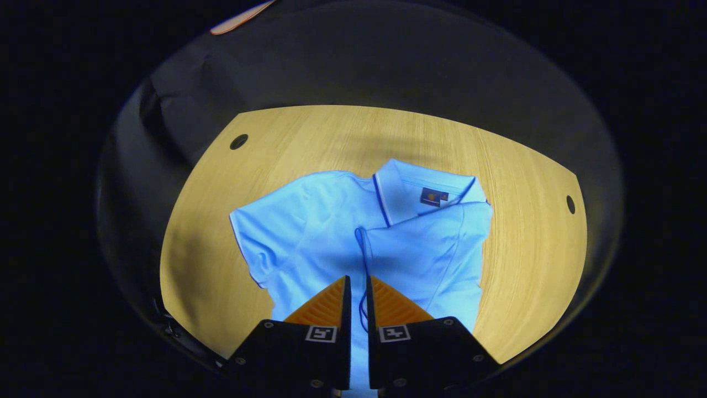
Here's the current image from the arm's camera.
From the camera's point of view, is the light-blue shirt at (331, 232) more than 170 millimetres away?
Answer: yes
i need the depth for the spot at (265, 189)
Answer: approximately 299 millimetres
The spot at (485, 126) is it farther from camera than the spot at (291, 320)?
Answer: yes
